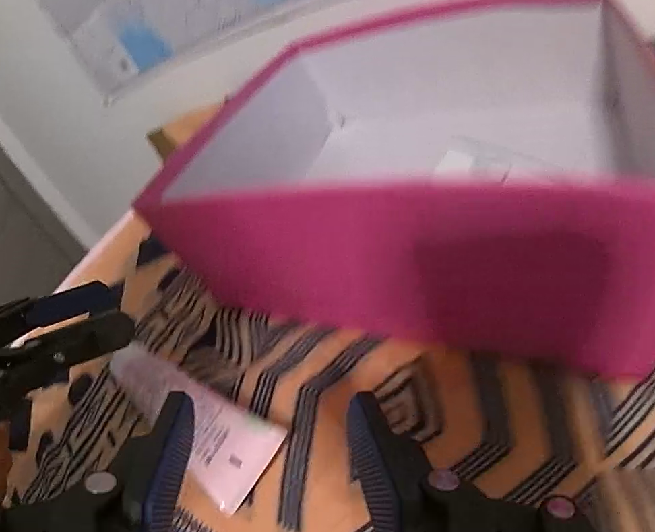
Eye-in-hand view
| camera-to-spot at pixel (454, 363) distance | 196 mm. |
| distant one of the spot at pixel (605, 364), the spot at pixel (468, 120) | The spot at pixel (468, 120). |
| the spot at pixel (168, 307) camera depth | 336 mm. |
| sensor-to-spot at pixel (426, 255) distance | 157 mm. |
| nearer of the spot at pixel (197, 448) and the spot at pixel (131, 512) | The spot at pixel (131, 512). |
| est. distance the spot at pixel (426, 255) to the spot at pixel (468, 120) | 235 mm. |
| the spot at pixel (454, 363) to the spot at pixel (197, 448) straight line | 140 mm. |
